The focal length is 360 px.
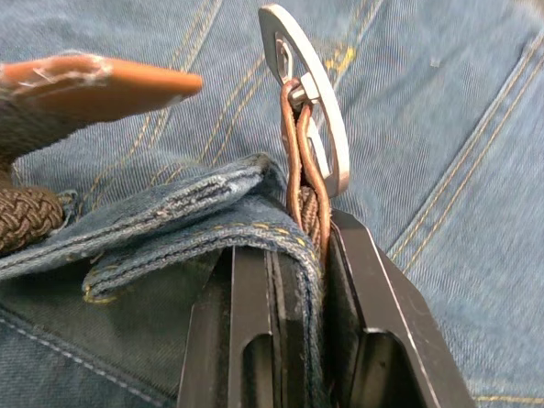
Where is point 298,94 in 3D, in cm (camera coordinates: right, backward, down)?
(0.6, -8.3, -2.5)

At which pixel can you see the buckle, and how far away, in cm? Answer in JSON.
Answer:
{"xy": [308, 96], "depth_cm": 8.2}

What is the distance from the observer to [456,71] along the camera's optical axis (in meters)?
0.177

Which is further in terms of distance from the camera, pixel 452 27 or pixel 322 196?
pixel 452 27

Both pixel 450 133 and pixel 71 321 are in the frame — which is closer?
pixel 71 321

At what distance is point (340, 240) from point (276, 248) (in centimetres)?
1.3

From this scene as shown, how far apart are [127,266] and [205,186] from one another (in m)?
0.023

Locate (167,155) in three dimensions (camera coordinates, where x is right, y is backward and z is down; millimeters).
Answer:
(-44, -149, -20)

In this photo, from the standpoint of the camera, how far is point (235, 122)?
157 mm

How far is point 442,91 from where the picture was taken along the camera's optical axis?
0.172 m

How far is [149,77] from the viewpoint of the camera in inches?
2.86

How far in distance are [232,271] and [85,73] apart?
0.153 ft

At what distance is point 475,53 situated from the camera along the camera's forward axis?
18.2 cm

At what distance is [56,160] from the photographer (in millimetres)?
143

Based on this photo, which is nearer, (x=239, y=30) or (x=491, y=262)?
(x=491, y=262)

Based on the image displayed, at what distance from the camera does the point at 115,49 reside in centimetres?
17.4

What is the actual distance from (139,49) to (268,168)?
0.132 meters

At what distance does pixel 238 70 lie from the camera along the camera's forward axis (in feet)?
0.559
